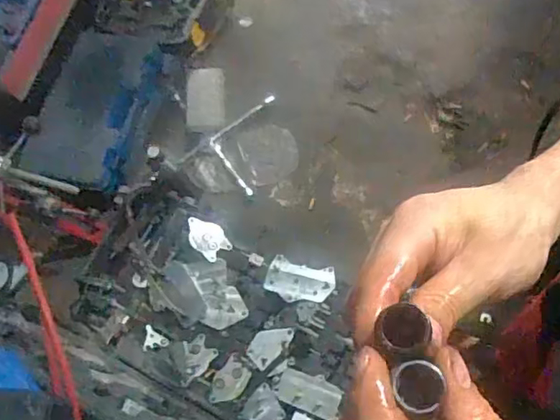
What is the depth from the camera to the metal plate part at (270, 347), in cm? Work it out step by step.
Opposite edges: (253, 365), (292, 328)
Real span across the view ≈ 12.9 cm
Span in pixels = √((292 - 253)² + (365 - 328)²) = 54 px
Focal length ≈ 560 px
Depth = focal length · real span / span in pixels = 560 · 12.9 / 54 = 133.8 cm
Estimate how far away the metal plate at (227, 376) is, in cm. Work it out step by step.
Opposite edges: (241, 356), (212, 403)
Real span across the view ≈ 13.2 cm
Span in pixels = √((241 - 212)² + (403 - 356)²) = 55 px
Depth = focal length · real span / span in pixels = 560 · 13.2 / 55 = 134.4 cm
